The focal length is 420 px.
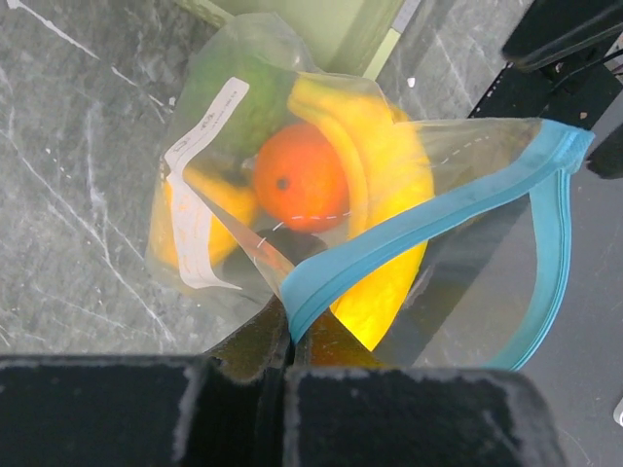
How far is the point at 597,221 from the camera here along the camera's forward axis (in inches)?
19.01

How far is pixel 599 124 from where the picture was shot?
467 millimetres

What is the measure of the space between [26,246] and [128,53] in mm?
215

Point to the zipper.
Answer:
(415, 229)

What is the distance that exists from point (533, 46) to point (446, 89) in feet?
1.121

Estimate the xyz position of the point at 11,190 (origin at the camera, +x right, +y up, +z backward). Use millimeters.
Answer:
(-291, 42, -410)

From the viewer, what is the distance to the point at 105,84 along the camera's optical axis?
407 mm

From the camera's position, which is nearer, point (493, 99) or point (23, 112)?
point (23, 112)

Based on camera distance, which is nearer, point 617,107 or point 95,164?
point 95,164

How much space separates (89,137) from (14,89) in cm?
7.8

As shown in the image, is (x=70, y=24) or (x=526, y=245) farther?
(x=526, y=245)

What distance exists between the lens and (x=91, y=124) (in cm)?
41.0

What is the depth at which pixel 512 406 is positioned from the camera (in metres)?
0.032

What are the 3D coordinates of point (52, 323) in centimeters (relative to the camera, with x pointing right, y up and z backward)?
(-26.6, -9.2, -43.2)

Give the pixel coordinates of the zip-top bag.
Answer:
(493, 165)

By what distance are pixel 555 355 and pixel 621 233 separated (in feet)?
0.548

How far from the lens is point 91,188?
1.372 ft

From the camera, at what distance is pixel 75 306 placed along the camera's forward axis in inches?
17.01

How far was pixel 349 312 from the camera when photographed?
0.469ft
